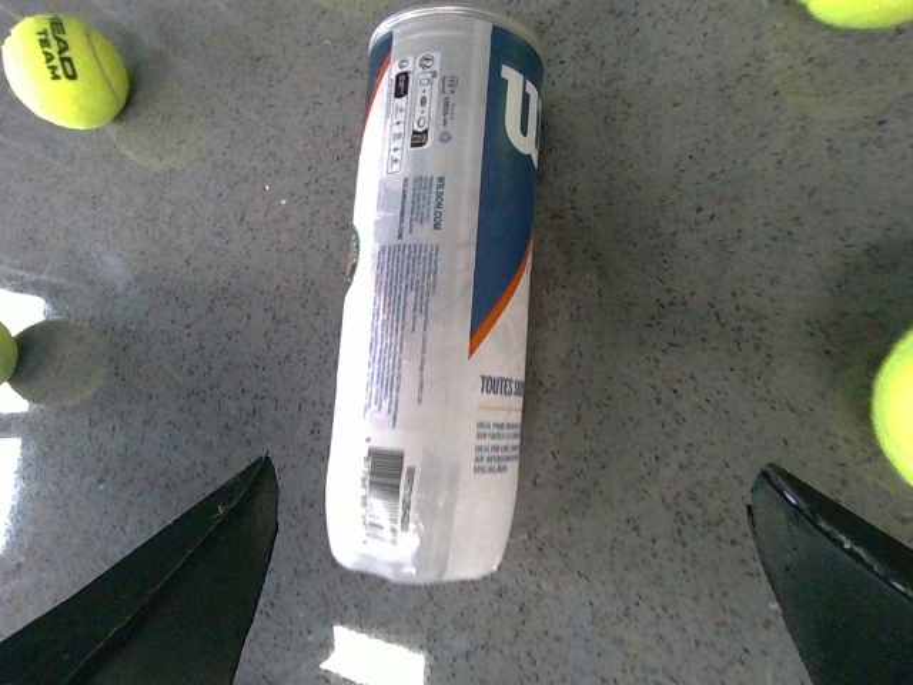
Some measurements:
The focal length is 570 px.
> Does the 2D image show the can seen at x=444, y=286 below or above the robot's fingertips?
The can seen at x=444, y=286 appears above the robot's fingertips in the 2D image.
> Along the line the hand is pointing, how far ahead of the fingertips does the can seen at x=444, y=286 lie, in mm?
106 millimetres ahead.
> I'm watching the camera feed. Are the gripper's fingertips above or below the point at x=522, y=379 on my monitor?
The gripper's fingertips appear below the point at x=522, y=379 in the image.
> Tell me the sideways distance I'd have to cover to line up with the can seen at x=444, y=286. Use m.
Should be 0.013 metres left.
